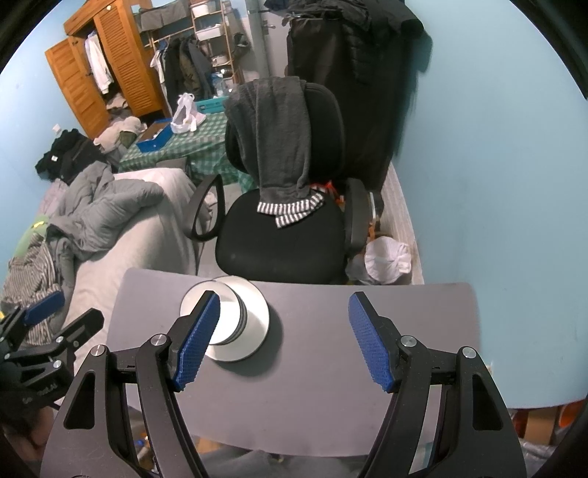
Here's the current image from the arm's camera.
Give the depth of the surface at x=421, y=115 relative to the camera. roughly 63.1 cm
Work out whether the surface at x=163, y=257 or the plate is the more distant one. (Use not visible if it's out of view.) the surface at x=163, y=257
